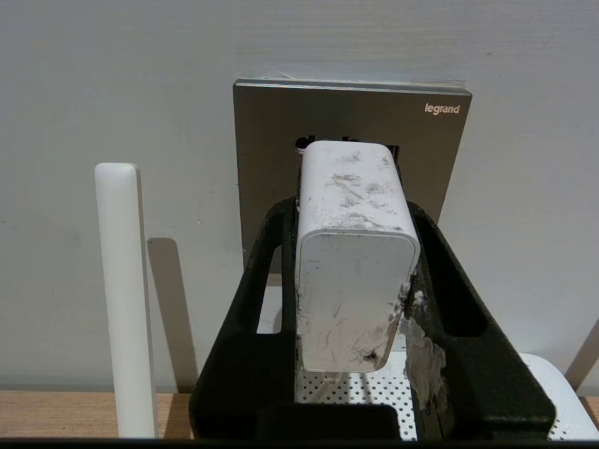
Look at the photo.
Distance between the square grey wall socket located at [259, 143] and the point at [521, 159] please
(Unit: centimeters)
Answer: Somewhere around 11.2 cm.
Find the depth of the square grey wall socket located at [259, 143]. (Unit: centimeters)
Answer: Depth: 16.0 cm.
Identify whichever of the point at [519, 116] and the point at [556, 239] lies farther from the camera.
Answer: Farther: the point at [556, 239]
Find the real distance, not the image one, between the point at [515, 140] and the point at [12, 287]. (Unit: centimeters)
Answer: Around 24.7 cm, point to point.
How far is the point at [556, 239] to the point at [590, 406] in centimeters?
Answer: Somewhere around 13.6 cm.
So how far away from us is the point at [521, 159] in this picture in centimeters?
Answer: Looks like 17.2 cm.
